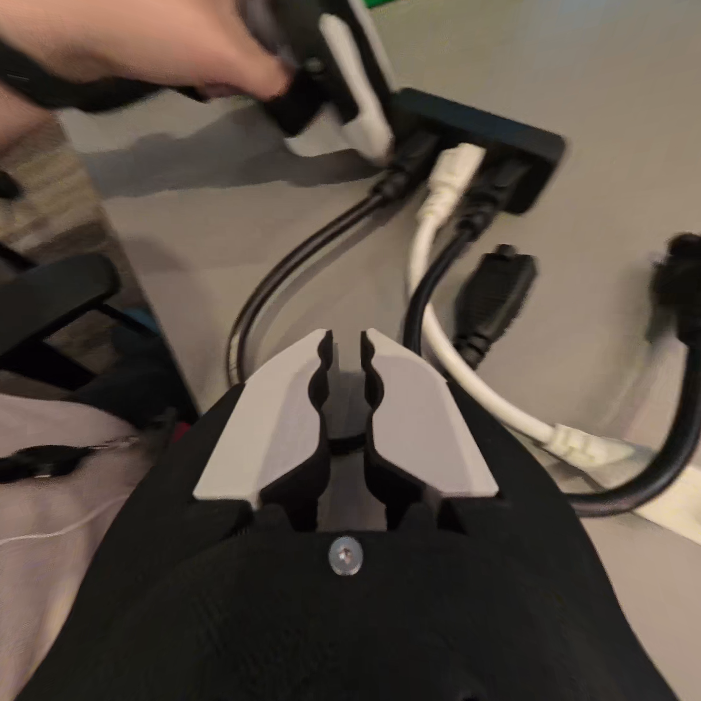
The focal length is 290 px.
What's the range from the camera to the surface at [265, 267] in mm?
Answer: 202 mm
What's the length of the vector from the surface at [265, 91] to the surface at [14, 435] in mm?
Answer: 252 mm
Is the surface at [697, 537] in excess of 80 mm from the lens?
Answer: Yes
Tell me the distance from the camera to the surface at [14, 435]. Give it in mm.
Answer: 182 mm
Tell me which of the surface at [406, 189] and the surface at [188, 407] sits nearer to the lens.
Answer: The surface at [406, 189]
